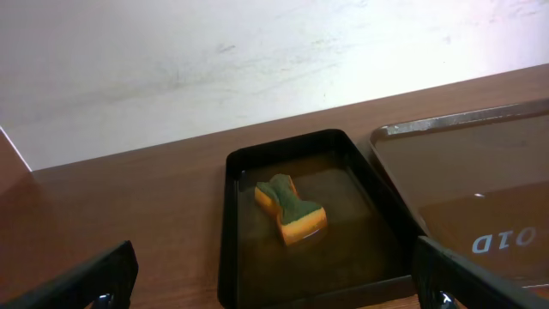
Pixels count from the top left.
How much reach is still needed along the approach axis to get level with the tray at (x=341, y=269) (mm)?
Roughly 126 mm.

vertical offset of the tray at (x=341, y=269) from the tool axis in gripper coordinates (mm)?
Down: 150 mm.

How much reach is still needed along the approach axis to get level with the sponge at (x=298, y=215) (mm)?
Roughly 185 mm.

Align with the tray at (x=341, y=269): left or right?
Right.

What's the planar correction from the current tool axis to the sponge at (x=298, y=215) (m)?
Right: 0.026 m; down: 0.129 m.

